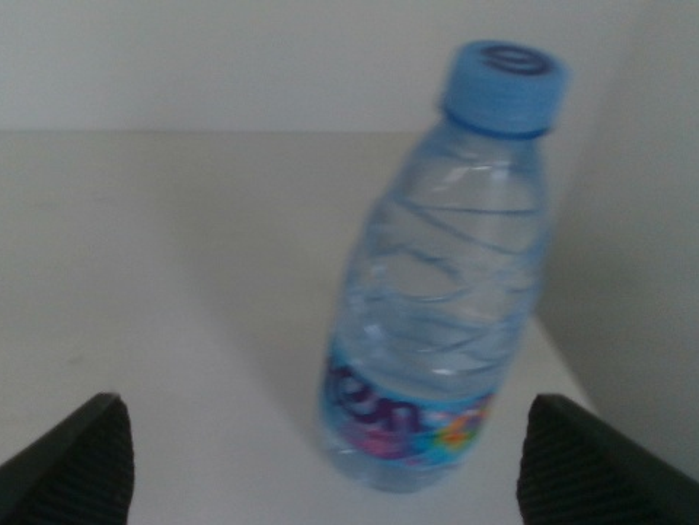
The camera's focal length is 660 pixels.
If the image is revealed gradually from the bottom up, which of the blue cap near (506,86) or the bottle near (441,282) appears last? the blue cap
If the photo is rotated 90 degrees clockwise, which ends up farther right: the bottle near (441,282) or the blue cap near (506,86)? the blue cap
Tapping the blue cap near (506,86) on its right edge sends it which way, toward the centre or away from the centre of the image? toward the centre
